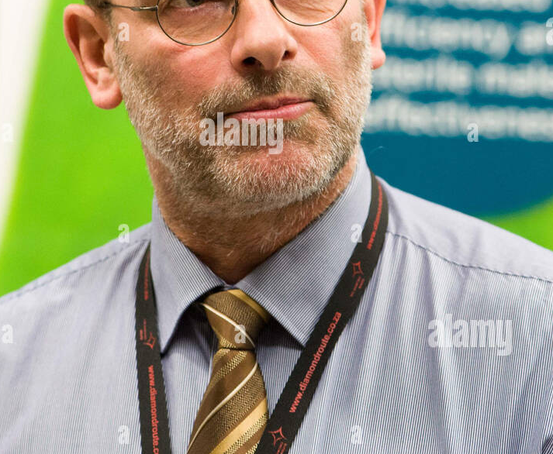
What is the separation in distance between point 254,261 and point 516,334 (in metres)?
0.48

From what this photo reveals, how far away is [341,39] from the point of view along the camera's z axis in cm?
141

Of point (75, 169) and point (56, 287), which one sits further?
point (75, 169)

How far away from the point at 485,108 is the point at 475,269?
70 centimetres

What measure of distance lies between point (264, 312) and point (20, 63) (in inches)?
41.3

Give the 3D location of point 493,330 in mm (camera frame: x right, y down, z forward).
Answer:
(380, 180, 1438)

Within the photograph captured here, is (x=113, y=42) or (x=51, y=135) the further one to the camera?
(x=51, y=135)

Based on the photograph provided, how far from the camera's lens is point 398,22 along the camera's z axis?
2.03m

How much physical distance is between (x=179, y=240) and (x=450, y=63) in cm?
93

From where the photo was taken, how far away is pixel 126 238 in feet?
5.61

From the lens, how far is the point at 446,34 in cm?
204

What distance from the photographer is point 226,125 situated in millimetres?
1386

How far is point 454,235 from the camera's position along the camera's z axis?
1.55m

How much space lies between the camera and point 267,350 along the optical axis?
57.2 inches

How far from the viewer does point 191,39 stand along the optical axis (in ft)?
4.55

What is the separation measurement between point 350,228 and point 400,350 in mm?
239

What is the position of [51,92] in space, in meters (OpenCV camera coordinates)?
(-0.58, -0.35, 2.03)

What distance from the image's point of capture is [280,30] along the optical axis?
1.33 meters

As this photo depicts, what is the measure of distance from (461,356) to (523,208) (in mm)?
754

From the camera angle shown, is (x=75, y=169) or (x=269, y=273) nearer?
(x=269, y=273)

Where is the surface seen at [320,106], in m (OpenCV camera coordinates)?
(0.08, -0.21, 1.38)
